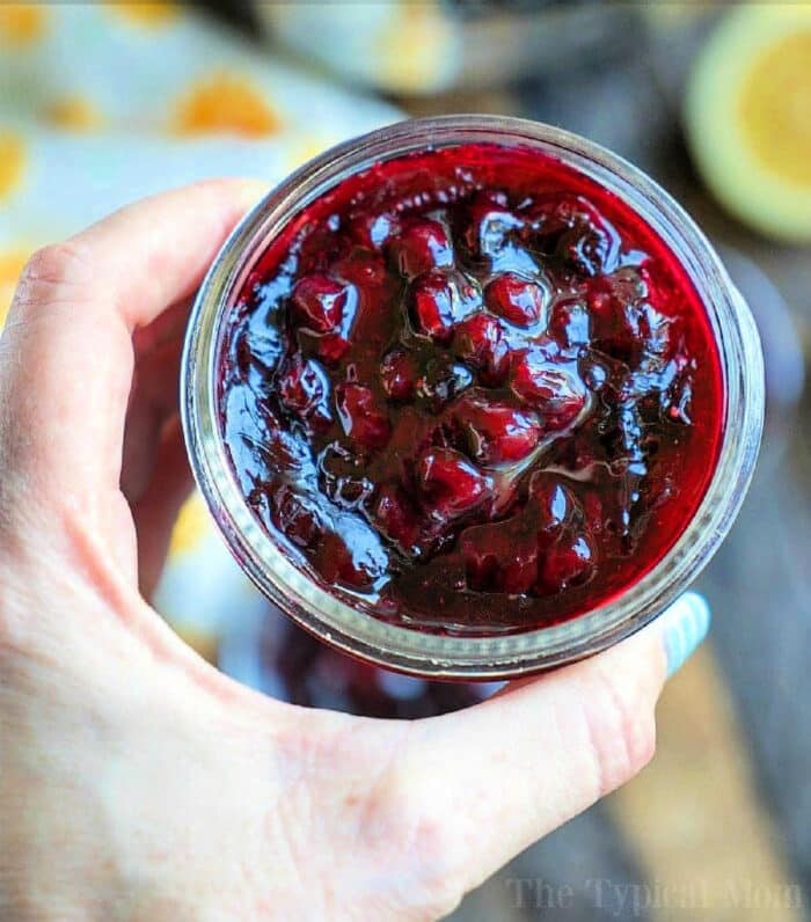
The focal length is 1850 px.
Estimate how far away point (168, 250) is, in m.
0.289
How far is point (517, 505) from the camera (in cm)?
25.1
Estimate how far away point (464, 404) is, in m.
0.248
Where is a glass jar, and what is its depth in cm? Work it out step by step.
Position in the image: (474, 648)
Edge pixels: (187, 425), (761, 407)
Span in the image = √((761 − 187)² + (425 − 407)²) = 574 px
Real span ≈ 8.0 cm
Distance from the camera = focal length × real span / span in the image = 1850 × 8.0 / 574 = 25.8 cm
